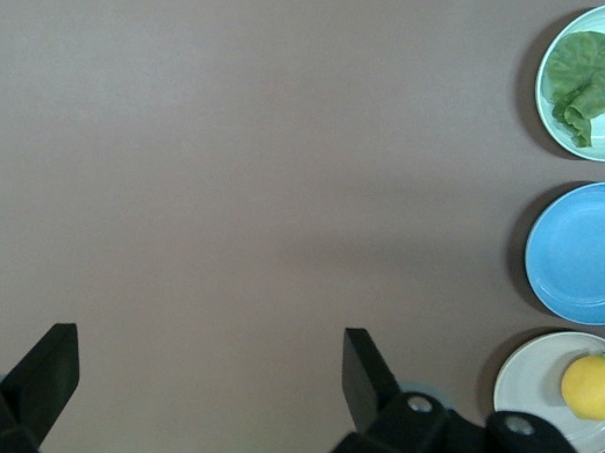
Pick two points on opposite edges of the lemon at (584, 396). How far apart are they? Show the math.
Actual span ≈ 7.8 cm
Endpoints: (584, 357), (584, 418)
Span in the image = 418 − 357 = 61 px
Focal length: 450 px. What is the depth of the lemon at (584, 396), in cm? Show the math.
Depth = focal length × actual span ÷ span in the image = 450 × 7.8 ÷ 61 = 57.5 cm
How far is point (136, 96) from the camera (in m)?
0.614
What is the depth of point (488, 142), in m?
0.607
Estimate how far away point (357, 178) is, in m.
0.620
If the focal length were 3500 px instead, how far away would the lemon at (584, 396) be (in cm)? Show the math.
Depth = focal length × actual span ÷ span in the image = 3500 × 7.8 ÷ 61 = 447.5 cm
